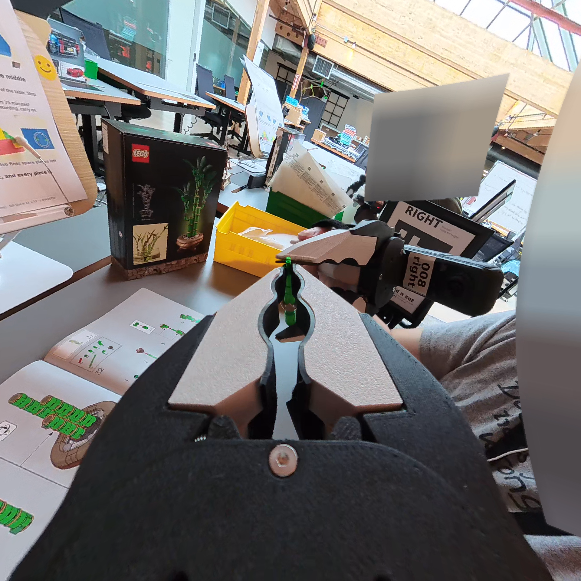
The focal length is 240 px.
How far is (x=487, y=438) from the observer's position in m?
0.285

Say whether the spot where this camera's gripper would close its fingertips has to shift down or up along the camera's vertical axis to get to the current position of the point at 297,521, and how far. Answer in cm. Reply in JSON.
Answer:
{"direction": "down", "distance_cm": 5.4}

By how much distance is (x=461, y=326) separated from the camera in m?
0.365

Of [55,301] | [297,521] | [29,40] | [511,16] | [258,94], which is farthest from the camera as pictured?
[511,16]

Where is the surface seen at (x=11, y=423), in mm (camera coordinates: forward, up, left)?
(266, -145, 304)

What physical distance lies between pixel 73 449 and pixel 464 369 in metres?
0.488

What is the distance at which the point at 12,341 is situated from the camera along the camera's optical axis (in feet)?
1.075

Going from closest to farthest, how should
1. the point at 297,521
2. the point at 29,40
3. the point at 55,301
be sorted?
the point at 297,521 < the point at 29,40 < the point at 55,301

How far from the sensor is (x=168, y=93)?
7.082 feet

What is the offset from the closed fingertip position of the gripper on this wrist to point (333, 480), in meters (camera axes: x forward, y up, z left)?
(-0.106, -0.051, -0.009)

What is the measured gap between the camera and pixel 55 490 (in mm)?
244

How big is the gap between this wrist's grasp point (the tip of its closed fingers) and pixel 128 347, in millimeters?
351

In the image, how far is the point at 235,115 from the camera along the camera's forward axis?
425.6 centimetres

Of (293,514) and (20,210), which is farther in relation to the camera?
(20,210)

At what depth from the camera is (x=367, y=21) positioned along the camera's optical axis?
182.89 inches

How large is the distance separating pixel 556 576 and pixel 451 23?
6.949 metres

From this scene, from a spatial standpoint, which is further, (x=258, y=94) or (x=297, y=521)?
(x=258, y=94)

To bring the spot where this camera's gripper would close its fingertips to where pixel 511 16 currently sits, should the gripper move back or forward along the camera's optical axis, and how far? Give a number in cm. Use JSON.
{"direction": "forward", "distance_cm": 434.6}

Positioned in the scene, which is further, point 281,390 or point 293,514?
point 281,390

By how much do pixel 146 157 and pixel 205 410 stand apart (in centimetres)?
43.8

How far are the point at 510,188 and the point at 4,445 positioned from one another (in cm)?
111.7

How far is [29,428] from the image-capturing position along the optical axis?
0.881ft

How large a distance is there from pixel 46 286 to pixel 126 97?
2.049 m

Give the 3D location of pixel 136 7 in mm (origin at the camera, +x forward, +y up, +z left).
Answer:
(3970, 4611, 2516)

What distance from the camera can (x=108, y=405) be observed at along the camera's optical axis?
0.307 meters

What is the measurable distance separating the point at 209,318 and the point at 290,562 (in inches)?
2.86

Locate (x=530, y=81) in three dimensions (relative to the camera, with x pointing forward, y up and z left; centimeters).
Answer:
(439.5, 376.7, -432.4)
